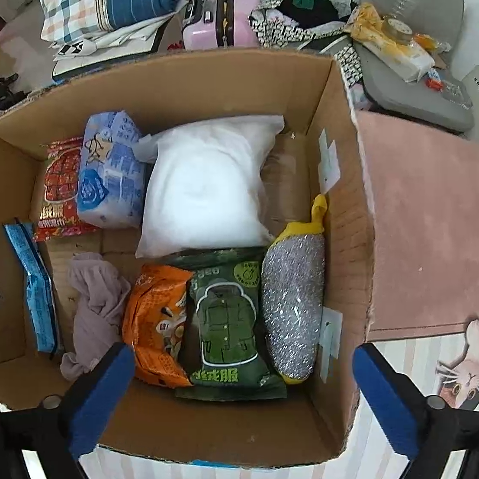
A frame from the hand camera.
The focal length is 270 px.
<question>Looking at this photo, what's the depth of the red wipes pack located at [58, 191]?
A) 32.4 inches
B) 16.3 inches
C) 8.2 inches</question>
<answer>C) 8.2 inches</answer>
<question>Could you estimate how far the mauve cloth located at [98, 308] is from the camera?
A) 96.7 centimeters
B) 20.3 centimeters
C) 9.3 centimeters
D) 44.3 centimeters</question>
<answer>B) 20.3 centimeters</answer>
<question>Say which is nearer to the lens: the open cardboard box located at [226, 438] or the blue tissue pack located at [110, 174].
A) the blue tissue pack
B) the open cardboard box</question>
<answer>B) the open cardboard box</answer>
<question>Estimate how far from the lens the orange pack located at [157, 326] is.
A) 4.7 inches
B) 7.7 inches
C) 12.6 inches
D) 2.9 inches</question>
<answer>B) 7.7 inches</answer>
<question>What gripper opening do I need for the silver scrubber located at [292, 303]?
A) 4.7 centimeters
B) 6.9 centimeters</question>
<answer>A) 4.7 centimeters</answer>
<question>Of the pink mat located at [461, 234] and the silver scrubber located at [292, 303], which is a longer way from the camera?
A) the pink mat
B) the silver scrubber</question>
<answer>A) the pink mat</answer>
